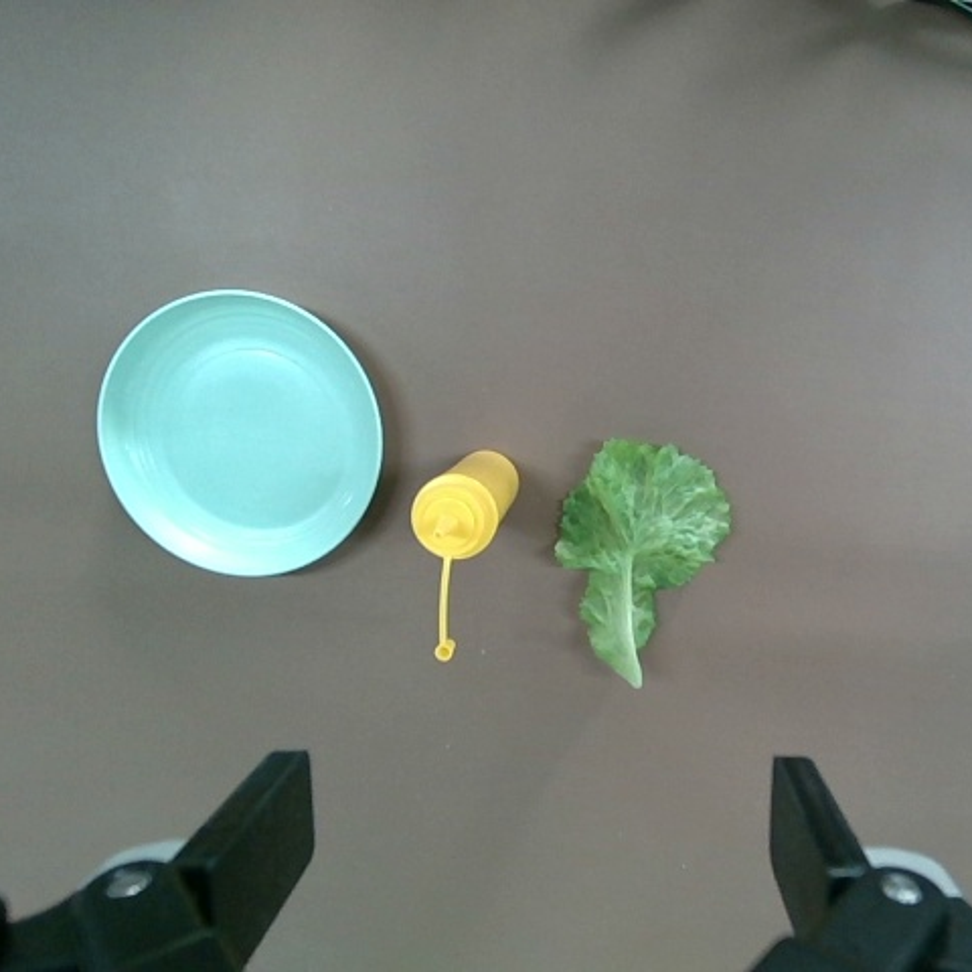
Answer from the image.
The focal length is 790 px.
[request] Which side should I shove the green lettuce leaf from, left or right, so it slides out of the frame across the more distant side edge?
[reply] Right.
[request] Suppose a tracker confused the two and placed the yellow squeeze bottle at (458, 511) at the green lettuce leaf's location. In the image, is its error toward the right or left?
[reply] Right.
